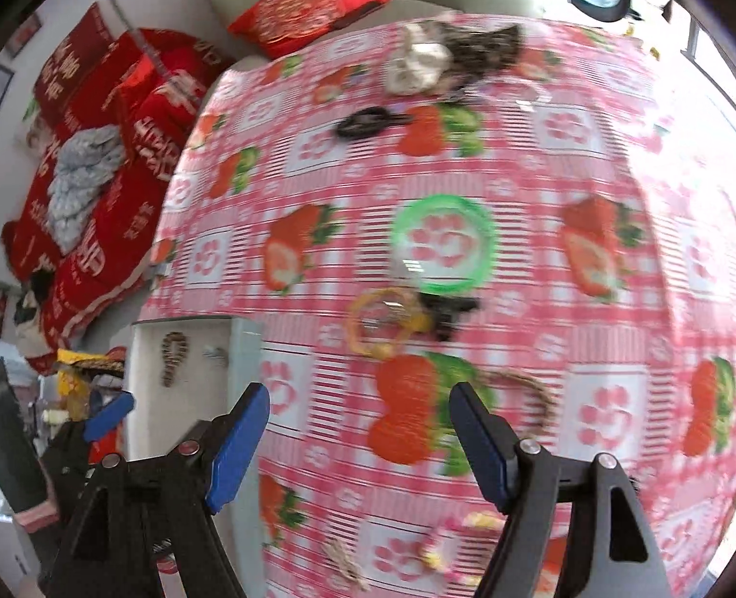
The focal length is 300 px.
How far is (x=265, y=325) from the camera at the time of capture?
24.7 cm

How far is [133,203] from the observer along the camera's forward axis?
825 millimetres

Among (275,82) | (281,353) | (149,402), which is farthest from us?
(275,82)

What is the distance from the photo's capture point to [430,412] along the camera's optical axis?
7.20 inches

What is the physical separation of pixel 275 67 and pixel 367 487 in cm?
61.9

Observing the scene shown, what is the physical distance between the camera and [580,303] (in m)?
0.164

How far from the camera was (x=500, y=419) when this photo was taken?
0.274 ft

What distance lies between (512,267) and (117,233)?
1.367 meters

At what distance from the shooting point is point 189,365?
264 mm

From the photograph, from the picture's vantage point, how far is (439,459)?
6.76 inches

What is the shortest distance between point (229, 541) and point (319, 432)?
0.570ft

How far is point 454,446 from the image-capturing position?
171 mm

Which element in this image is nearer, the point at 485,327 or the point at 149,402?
the point at 485,327

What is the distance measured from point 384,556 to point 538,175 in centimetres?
32.2

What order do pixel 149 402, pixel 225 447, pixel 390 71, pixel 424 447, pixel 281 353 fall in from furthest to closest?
pixel 149 402, pixel 390 71, pixel 281 353, pixel 424 447, pixel 225 447

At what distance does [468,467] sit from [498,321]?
0.325 feet

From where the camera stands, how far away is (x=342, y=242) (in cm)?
24.0

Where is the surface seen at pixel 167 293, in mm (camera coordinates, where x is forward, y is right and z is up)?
(325, -263, 10)

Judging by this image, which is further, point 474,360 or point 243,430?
point 474,360

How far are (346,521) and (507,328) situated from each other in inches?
7.26

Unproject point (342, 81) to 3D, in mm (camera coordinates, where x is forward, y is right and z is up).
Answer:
(313, -31, 287)

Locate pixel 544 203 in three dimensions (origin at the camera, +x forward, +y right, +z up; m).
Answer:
(0.190, 0.135, 0.074)

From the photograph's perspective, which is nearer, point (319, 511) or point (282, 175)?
point (319, 511)
